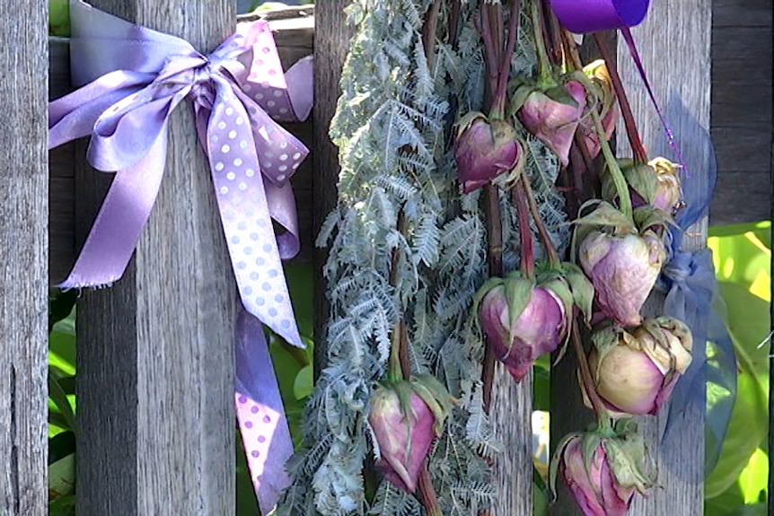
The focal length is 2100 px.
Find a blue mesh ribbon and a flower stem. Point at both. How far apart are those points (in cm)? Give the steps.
Blue mesh ribbon: at (699, 311), depth: about 108.4 cm
Flower stem: at (494, 273), depth: about 95.4 cm
Gap in the image plane: about 11.4 cm
Depth gap = 108.4 - 95.4 = 13.0 cm
Total distance = sqrt(gap in the image plane^2 + depth gap^2) = sqrt(11.4^2 + 13.0^2) = 17.3 cm
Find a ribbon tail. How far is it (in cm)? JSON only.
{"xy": [120, 221], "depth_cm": 93.8}
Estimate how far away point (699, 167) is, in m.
1.109
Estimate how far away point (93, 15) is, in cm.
96.5
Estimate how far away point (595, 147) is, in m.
0.982
